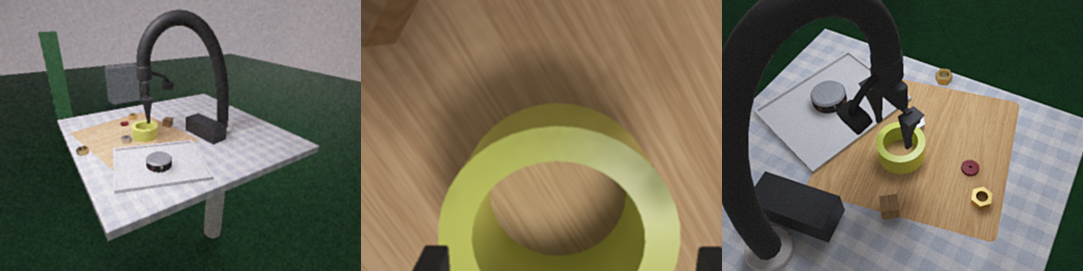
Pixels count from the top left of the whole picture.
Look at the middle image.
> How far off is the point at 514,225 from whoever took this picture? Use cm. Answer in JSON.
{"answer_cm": 22.1}
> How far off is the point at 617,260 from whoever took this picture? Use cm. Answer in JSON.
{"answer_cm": 19.4}
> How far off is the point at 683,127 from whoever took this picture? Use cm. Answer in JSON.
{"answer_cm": 20.1}
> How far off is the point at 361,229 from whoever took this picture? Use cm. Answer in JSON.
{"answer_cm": 22.5}
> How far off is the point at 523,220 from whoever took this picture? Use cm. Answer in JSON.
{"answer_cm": 22.0}
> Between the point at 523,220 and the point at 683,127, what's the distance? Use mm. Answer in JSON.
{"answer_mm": 102}
